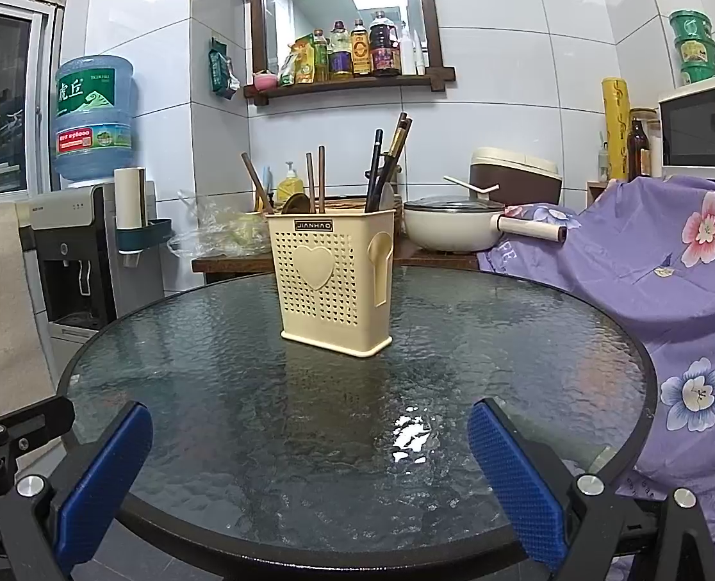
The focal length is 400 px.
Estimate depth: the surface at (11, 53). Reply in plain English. The camera is 750mm from the surface at (11, 53).
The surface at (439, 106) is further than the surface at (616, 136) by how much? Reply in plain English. Roughly 250mm farther from the camera.
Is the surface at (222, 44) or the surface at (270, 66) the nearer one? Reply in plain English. The surface at (222, 44) is nearer the lens.
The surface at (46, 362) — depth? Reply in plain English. Estimated at 979mm.
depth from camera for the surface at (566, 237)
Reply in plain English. Approximately 827mm.
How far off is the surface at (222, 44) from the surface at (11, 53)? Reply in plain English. Straight line: 782mm.
